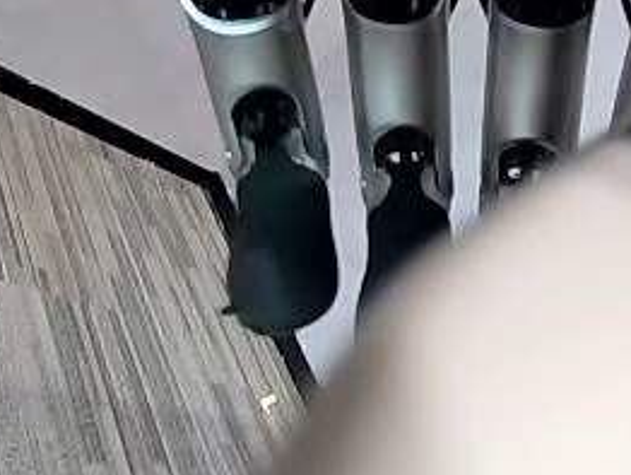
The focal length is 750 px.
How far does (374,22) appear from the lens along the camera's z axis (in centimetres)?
11.6

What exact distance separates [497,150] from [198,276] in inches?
54.28

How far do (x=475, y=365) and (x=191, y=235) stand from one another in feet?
5.038

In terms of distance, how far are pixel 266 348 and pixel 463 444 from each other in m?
1.398

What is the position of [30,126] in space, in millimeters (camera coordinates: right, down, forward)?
(-484, -189, 1483)

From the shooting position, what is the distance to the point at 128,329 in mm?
1230

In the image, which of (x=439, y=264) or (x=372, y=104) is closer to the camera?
(x=439, y=264)

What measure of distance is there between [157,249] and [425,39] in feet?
4.502

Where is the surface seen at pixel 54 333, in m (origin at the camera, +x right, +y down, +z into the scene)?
(-0.345, 0.135, 1.120)

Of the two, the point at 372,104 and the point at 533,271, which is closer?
the point at 533,271

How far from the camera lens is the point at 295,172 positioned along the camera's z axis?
0.119 metres

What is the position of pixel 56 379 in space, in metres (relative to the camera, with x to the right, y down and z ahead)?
(-0.325, 0.187, 1.059)

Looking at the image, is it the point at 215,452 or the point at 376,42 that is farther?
the point at 215,452

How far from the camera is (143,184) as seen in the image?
5.270 ft

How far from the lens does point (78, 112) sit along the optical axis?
159.9cm

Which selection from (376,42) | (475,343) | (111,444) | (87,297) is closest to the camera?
(475,343)

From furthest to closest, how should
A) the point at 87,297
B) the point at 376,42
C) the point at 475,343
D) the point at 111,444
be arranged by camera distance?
the point at 87,297, the point at 111,444, the point at 376,42, the point at 475,343

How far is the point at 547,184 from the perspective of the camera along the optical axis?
0.078m

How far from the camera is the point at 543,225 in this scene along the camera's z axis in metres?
0.070

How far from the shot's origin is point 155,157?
1710 millimetres

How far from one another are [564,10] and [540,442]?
0.065 metres

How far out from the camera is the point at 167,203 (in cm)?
161.5
